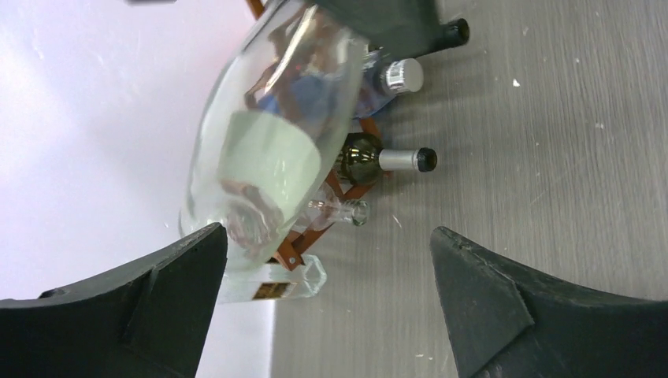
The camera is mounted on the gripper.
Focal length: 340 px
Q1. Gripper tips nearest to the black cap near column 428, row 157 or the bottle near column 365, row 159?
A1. the black cap

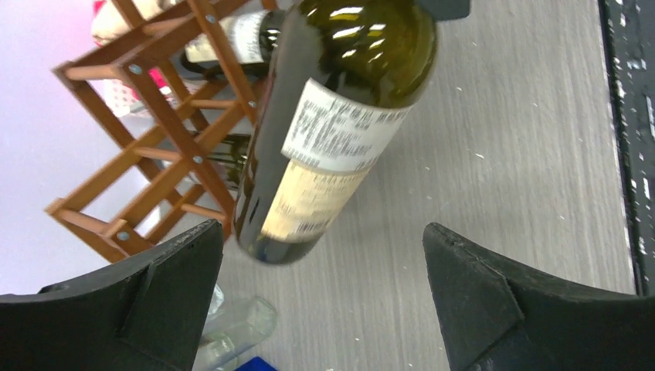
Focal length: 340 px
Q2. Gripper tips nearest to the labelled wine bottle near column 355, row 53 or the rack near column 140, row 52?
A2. the labelled wine bottle

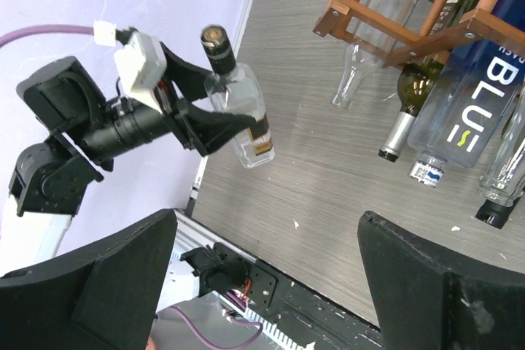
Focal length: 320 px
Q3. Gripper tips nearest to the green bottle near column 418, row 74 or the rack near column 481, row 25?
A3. the rack

